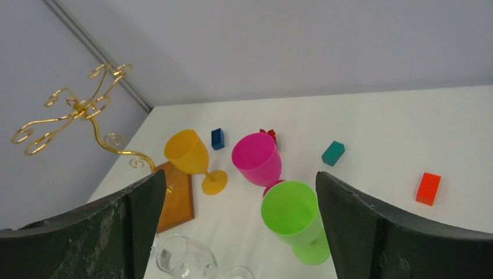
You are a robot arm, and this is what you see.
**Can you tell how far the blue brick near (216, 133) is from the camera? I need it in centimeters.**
73.8

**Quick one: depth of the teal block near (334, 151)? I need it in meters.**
0.546

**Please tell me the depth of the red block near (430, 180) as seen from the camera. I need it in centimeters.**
43.4

